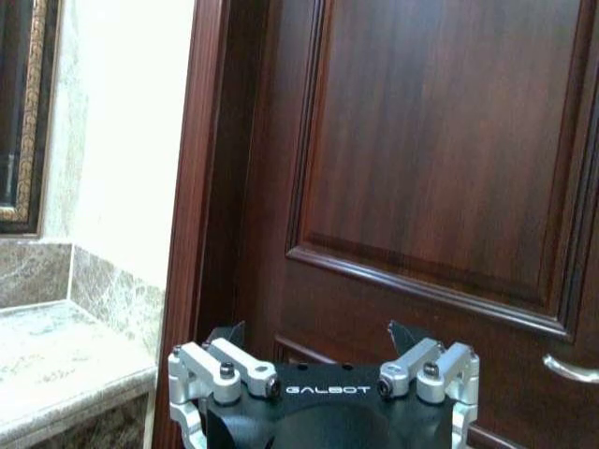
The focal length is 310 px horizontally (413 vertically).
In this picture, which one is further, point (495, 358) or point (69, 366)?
point (69, 366)

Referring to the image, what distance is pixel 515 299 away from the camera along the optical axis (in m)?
0.422

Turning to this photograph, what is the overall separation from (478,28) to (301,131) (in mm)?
308

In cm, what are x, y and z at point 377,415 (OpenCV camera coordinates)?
(2.9, 5.6, 12.0)

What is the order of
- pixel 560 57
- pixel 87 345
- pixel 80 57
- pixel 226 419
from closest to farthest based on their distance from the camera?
pixel 226 419 < pixel 560 57 < pixel 87 345 < pixel 80 57

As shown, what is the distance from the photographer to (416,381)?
0.463 feet

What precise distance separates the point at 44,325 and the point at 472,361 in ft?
2.645

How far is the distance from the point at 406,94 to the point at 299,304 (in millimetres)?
334

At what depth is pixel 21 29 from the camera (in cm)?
62.8

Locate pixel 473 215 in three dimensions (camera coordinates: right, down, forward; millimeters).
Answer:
(247, -12, 450)

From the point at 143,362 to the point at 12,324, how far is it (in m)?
0.288

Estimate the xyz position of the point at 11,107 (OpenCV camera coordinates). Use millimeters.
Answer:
(-607, -184, 630)

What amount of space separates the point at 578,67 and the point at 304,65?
1.355 feet

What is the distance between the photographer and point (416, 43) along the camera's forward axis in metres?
0.497

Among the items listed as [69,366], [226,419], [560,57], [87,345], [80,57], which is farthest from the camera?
[80,57]

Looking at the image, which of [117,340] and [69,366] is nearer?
[69,366]

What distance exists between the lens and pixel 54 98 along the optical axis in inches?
27.59

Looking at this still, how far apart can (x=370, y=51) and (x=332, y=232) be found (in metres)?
0.246

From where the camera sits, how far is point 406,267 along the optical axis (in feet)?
1.619

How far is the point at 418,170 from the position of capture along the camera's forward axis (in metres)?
0.489

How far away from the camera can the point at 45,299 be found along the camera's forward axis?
2.364ft

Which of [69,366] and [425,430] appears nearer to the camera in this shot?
[425,430]

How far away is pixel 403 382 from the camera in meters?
0.133
